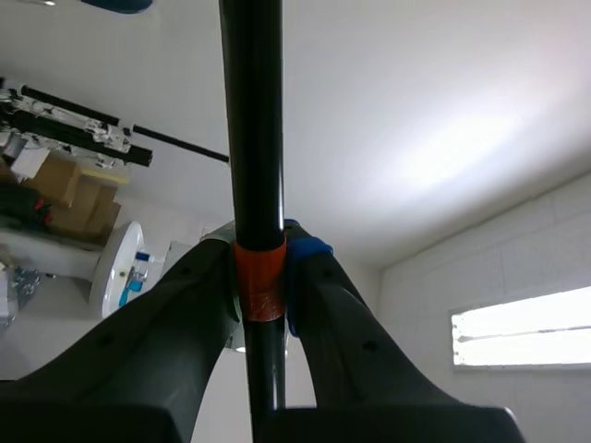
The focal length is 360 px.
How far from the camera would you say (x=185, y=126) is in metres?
1.657

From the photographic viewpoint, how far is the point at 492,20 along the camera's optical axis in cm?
104.5

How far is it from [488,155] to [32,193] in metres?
2.137

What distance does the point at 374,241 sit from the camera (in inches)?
97.78

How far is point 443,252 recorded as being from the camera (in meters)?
2.269

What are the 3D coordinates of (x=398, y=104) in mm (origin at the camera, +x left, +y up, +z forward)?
(-375, 444, 1390)

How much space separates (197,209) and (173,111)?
94.0 centimetres

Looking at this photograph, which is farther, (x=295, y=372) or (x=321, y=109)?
(x=295, y=372)

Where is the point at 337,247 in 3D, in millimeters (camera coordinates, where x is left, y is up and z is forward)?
(-267, -208, 2678)

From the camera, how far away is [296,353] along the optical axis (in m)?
2.502

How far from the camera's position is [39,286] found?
77.72 inches

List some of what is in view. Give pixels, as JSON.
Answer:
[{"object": "orange band", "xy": [259, 277]}]

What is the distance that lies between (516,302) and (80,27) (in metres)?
2.127

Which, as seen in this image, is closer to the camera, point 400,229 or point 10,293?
point 10,293

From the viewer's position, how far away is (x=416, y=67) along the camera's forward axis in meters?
1.230

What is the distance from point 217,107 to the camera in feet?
4.988

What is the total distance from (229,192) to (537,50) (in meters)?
1.608

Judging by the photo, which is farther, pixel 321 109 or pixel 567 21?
pixel 321 109
